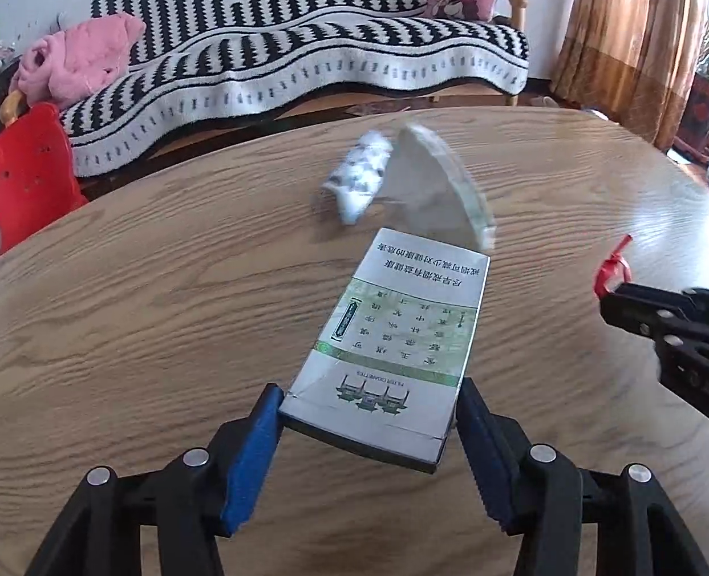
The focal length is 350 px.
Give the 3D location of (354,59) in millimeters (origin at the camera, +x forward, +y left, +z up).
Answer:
(751, 4, 579)

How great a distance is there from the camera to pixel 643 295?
140mm

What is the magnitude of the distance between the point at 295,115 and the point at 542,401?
0.937 meters

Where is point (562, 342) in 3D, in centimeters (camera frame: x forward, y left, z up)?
(16.9, -11.5, -3.0)

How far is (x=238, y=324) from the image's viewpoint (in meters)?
0.192

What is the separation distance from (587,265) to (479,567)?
20.1cm

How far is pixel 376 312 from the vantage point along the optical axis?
0.134 meters

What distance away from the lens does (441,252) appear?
155 millimetres

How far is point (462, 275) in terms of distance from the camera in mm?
146

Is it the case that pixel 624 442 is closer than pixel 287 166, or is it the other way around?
pixel 624 442

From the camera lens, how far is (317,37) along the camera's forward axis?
725 millimetres

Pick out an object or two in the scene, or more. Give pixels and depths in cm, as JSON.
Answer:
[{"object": "round wooden table", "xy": [136, 301], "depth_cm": 20.9}, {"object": "bag", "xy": [438, 187], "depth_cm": 17.9}, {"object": "flat grey-green printed carton", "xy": [398, 341], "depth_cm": 12.4}, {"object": "small white spotted wrapper", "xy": [359, 182], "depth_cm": 24.2}]

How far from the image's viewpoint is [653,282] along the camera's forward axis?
192mm

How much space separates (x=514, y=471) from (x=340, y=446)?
57mm

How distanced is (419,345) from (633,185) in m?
0.342

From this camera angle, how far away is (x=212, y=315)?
19.7 cm

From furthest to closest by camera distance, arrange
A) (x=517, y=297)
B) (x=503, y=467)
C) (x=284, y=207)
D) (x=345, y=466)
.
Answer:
(x=284, y=207)
(x=517, y=297)
(x=345, y=466)
(x=503, y=467)

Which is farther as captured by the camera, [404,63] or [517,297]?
[404,63]
